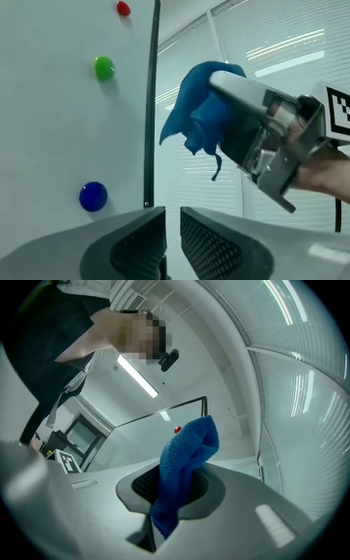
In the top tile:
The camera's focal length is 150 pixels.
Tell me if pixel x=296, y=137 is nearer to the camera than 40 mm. no
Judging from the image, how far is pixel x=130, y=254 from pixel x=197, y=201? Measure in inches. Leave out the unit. 29.3
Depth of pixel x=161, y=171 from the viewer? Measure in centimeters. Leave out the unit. 92.3
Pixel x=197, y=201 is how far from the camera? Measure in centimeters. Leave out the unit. 74.4
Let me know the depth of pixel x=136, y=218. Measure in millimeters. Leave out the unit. 85
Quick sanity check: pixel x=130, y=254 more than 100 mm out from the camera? no
